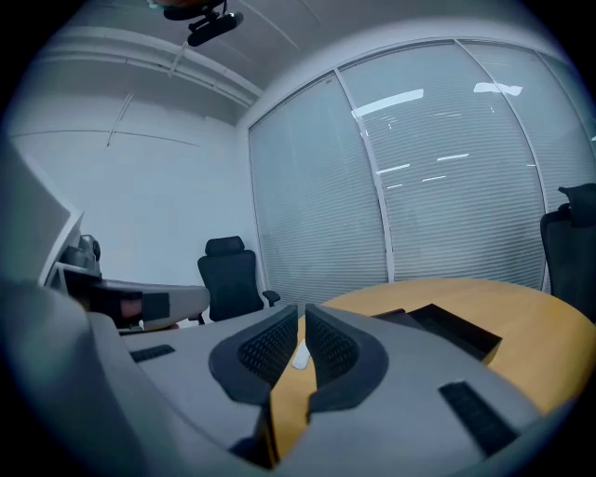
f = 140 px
The extra depth of pixel (234,146) over pixel (310,223) is 16.9 inches.
From the camera's viewpoint, the closer of pixel (337,306) and pixel (242,179) is pixel (337,306).
The distance between the lens and pixel (241,170) is 53.7 inches.
The depth of pixel (317,116) is 34.1 inches.
